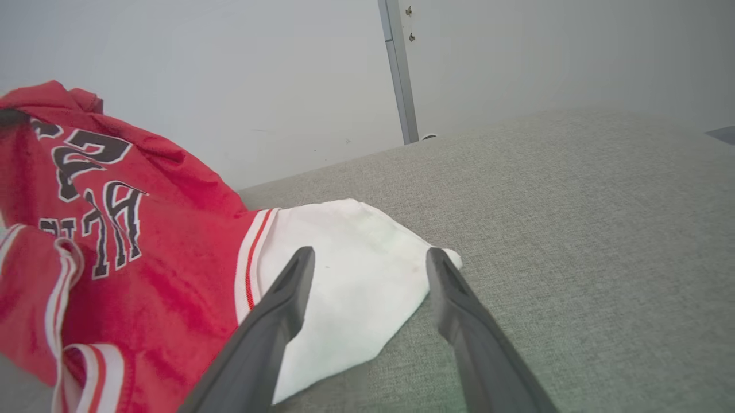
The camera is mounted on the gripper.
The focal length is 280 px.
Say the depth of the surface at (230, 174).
~544 millimetres.

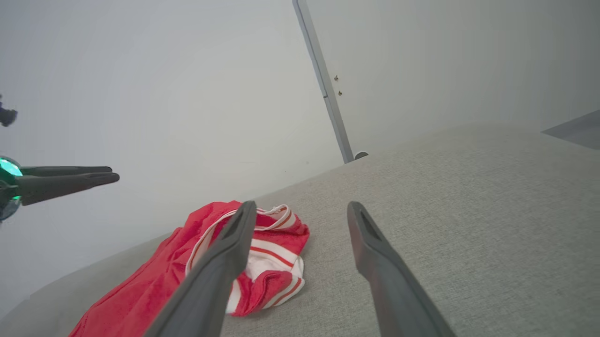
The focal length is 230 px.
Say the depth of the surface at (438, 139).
~396 millimetres.

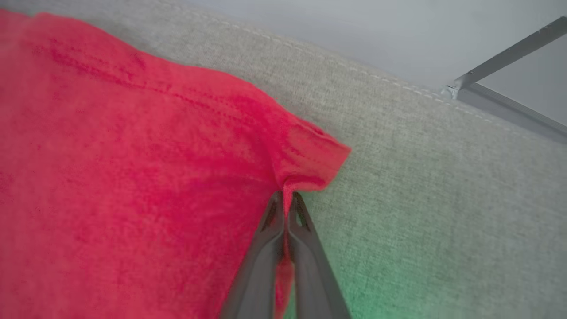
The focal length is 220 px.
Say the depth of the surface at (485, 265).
~103 millimetres.

